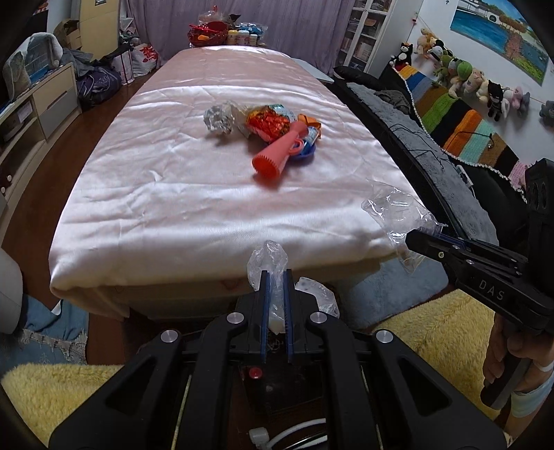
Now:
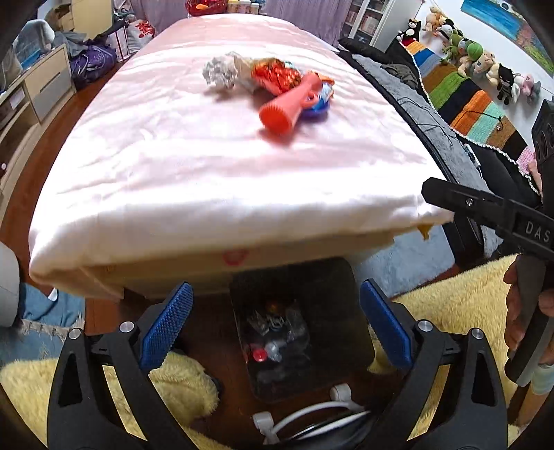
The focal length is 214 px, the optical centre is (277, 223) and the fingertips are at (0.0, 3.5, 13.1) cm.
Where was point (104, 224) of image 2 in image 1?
[124, 253]
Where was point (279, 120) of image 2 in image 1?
[268, 168]
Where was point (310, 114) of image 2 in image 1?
[297, 158]
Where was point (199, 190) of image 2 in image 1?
[203, 229]
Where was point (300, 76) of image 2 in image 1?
[289, 122]
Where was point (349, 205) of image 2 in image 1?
[328, 240]
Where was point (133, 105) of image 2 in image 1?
[142, 144]
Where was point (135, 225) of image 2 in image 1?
[151, 256]
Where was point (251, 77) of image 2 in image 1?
[246, 124]
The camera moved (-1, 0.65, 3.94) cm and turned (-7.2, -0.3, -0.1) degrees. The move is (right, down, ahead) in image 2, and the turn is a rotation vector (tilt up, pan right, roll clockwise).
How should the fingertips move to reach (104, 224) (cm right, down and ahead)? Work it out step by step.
Match in image 1: (124, 253)
Lens distortion: too large to triangulate
Depth: about 12.4 cm
Right of the camera: about -13.3 cm
Down from the camera: about 0.1 cm
Offset = (right, down, depth) - fingertips = (-13.3, 0.1, 12.4) - (0.0, 3.5, 13.1) = (-13.3, -3.4, -0.7) cm
Between the fingers? no
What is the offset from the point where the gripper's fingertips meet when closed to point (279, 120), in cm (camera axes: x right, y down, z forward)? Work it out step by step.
Match in image 1: (268, 168)
Lens distortion: too large to triangulate
Depth: about 18.4 cm
Right of the camera: about 0.2 cm
Down from the camera: about -9.6 cm
Offset = (right, down, depth) - fingertips = (0.2, -9.6, 18.4) - (0.0, 3.5, 13.1) = (0.2, -13.1, 5.3) cm
Between the fingers? no
